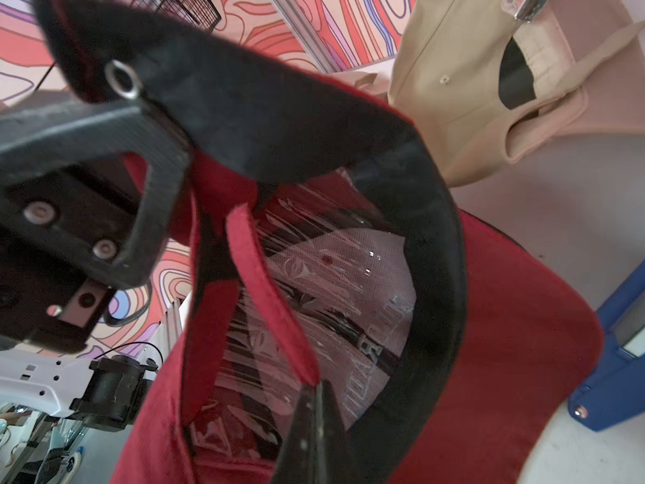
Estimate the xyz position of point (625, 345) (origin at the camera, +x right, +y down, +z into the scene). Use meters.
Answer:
(0.172, 0.055, 0.156)

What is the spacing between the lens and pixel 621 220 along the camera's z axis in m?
0.203

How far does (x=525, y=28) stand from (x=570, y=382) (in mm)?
263

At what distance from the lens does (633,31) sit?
222mm

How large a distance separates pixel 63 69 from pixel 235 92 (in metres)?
0.040

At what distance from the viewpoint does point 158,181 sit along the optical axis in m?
0.083

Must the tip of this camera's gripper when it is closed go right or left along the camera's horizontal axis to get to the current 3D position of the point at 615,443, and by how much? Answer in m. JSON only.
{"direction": "right", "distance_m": 0.168}

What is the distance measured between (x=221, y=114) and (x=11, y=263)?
4.23 inches

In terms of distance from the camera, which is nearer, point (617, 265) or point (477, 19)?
point (617, 265)

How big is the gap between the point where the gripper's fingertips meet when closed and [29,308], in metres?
0.120

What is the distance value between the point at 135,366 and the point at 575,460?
54.4 centimetres

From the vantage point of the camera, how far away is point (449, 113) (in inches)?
11.27

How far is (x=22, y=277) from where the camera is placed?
0.347ft

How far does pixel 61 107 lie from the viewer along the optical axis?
0.257 ft

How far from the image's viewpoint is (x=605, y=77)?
0.214 metres

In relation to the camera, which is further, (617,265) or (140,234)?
(617,265)

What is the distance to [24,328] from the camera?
104 millimetres

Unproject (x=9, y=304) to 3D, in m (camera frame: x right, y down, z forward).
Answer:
(-0.120, 0.022, 0.102)

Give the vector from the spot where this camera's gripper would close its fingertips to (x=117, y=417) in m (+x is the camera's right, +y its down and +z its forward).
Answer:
(-0.304, 0.192, 0.302)

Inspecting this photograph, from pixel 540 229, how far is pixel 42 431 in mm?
1487

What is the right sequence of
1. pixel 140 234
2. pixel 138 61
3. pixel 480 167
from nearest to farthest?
pixel 138 61 < pixel 140 234 < pixel 480 167

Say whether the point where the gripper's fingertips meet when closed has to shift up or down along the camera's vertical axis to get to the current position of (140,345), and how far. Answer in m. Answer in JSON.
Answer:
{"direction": "down", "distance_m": 0.204}

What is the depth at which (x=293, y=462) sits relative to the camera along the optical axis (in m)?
0.061

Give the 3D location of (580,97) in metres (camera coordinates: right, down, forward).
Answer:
(0.184, -0.096, 0.195)

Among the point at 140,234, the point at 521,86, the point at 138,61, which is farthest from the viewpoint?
the point at 521,86

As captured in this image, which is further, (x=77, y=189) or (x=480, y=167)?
(x=480, y=167)
